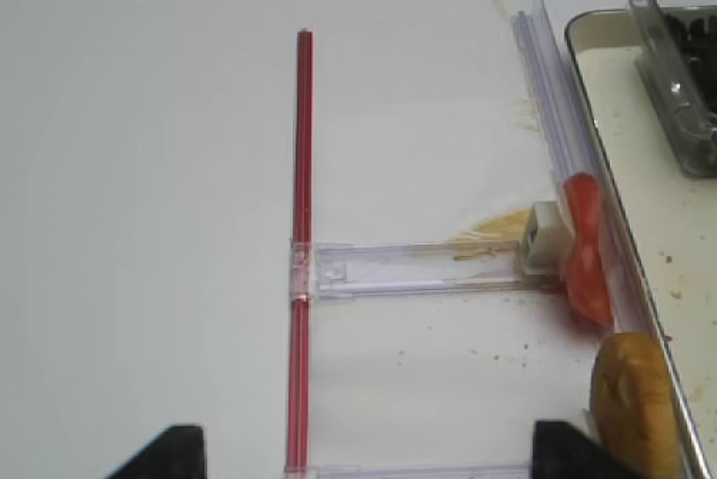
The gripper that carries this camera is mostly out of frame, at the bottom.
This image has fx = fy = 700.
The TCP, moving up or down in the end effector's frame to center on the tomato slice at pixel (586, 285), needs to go 4.5cm down.
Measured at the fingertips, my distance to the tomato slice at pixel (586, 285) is 25.6cm.
